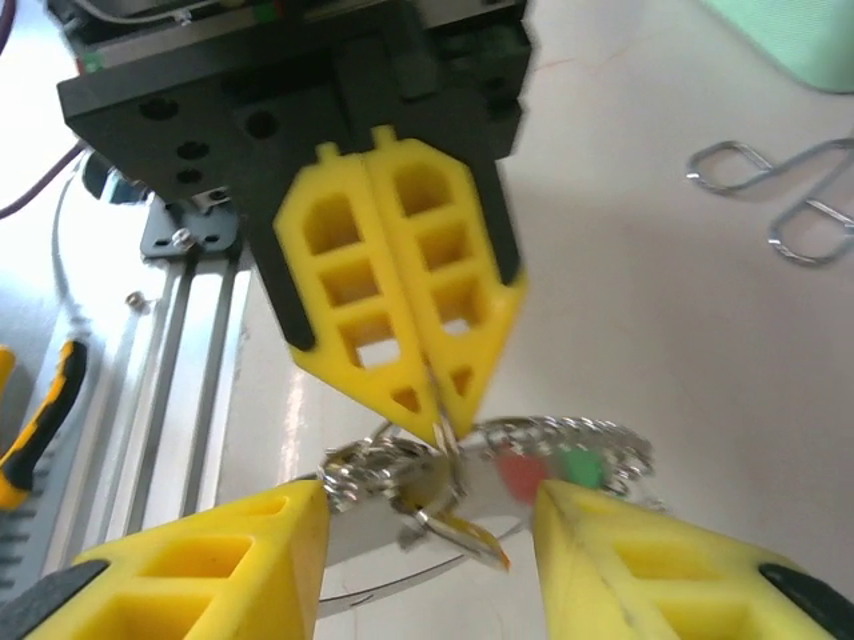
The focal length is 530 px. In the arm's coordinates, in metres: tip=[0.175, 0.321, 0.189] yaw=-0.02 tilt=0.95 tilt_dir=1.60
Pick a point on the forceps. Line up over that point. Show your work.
Forceps: at (797, 163)
Spot straight below the gripper: (441, 525)
Error right in the image ≈ 0.225 m
Error up in the image ≈ 0.234 m
Image right, in the arm's axes = (cos(yaw), sin(yaw)) = (cos(-0.02), sin(-0.02)) = (1.000, -0.020)
Image up, in the arm's axes = (-sin(yaw), cos(yaw)) = (0.020, 1.000)
Move = error right × image right + error up × image up = 0.225 × (1.000, -0.020) + 0.234 × (0.020, 1.000) = (0.230, 0.230) m
Target = tip + move = (0.175, 0.321) + (0.230, 0.230) = (0.405, 0.551) m
Length of the move = √(0.230² + 0.230²) = 0.325 m
Already lined up (within 0.02 m)? 0.325 ≥ 0.02, so no
